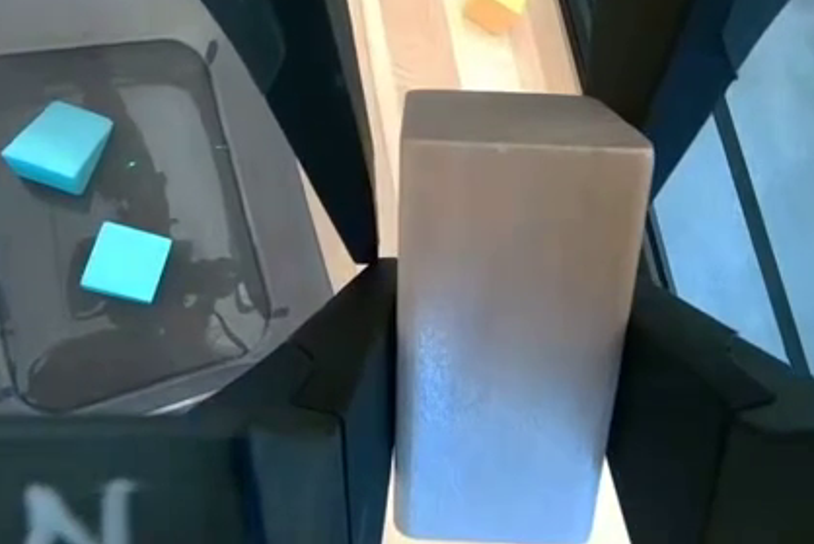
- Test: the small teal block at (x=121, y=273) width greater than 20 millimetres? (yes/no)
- yes
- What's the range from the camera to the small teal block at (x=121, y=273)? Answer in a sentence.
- It's 279 millimetres away.
